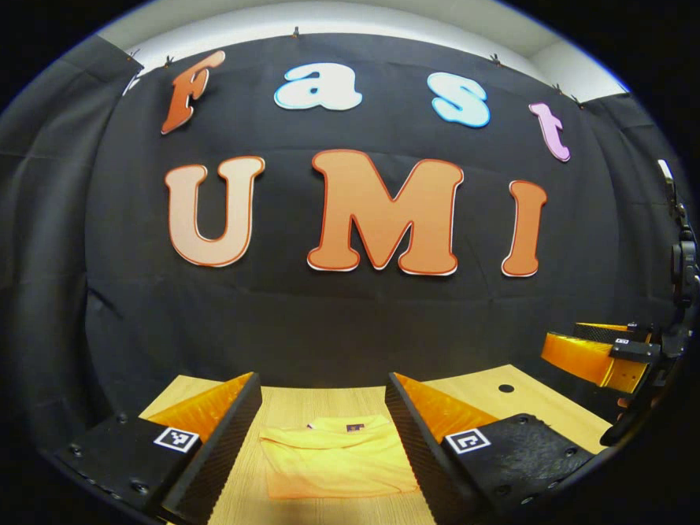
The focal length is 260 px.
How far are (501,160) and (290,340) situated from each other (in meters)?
0.825

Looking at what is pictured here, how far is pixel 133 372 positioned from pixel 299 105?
1055 mm

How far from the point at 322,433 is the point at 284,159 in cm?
72.2

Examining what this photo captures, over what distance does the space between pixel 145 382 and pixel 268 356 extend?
0.480 metres

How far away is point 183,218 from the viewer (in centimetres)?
54.5

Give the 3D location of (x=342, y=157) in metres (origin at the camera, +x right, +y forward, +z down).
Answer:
(-0.014, 0.557, -0.285)

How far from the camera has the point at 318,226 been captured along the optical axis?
22.94 inches

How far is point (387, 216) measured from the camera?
58.0 cm

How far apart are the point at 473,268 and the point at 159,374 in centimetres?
101.7

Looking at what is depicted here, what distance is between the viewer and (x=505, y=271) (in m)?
0.619

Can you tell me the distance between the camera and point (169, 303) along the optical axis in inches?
22.00

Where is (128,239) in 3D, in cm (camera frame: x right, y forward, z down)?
(-62.8, 51.3, -8.3)

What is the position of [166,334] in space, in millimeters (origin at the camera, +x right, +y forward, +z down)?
(-528, 562, 236)

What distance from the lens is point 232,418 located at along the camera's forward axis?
8.4 centimetres

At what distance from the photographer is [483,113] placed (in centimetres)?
53.7

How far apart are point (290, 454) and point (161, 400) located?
1.256ft

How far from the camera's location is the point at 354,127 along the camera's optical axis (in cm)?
55.9

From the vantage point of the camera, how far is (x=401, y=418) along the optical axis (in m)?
0.105
